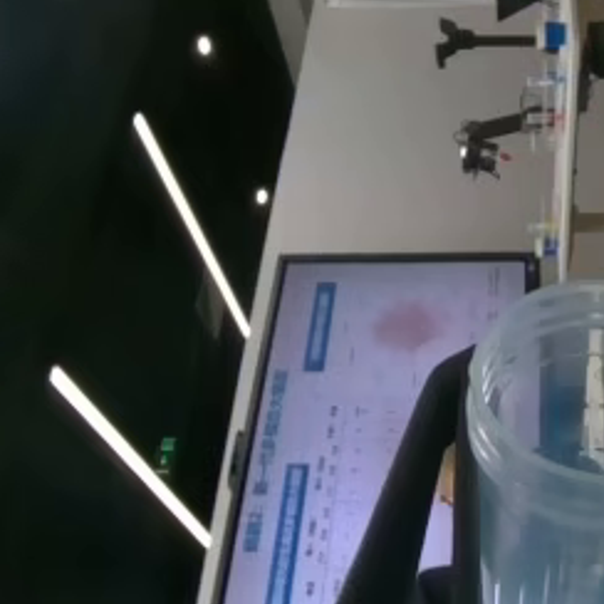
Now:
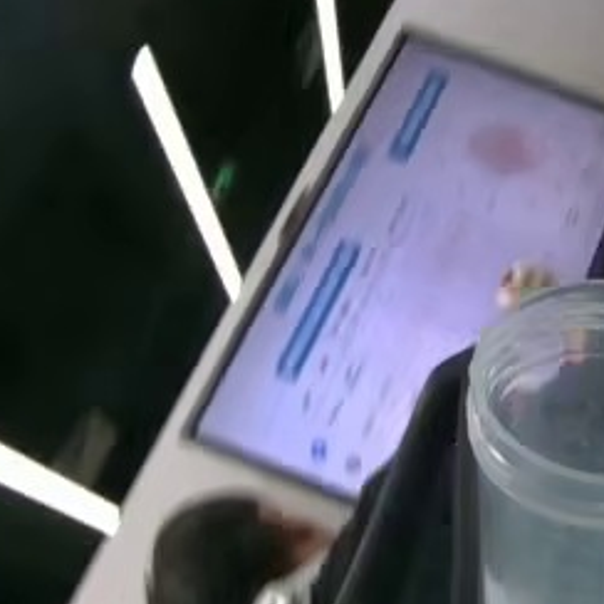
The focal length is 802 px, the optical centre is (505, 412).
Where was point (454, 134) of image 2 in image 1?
[358, 329]
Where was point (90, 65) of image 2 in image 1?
[8, 395]
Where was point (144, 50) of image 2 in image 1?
[56, 367]
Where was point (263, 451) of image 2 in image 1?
out of view
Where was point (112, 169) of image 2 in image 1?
[57, 480]
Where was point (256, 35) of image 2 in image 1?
[154, 312]
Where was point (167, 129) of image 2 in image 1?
[98, 425]
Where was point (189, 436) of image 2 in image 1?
out of view
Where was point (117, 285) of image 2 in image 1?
[94, 588]
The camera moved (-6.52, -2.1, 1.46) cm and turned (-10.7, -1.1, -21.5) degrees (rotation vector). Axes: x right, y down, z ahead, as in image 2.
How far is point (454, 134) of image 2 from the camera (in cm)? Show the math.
Match in image 1: (358, 329)
Lens distortion: small
Without the rotation = (358, 329) rotated by (10.7, 1.1, 21.5) degrees = (438, 129)
Shift in x = 438 - 454 = -16 px
Pixels from centre = 438 - 505 = -67 px
Depth = (focal length × move right - pixels from centre × move ahead) / shift = (802 × (-6.52) - (-67) × 1.46) / (-16) = (-5229.04 - (-97.82)) / (-16) = -5131.22 / (-16) = 320.7 cm
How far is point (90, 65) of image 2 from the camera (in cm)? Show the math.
Match in image 1: (8, 395)
Lens distortion: small
Without the rotation = (8, 395) rotated by (10.7, 1.1, 21.5) degrees = (78, 61)
Shift in x = 78 - 90 = -12 px
Pixels from centre = 78 - 505 = -427 px
Depth = (focal length × move right - pixels from centre × move ahead) / shift = (802 × (-6.52) - (-427) × 1.46) / (-12) = (-5229.04 - (-623.42)) / (-12) = -4605.62 / (-12) = 383.8 cm
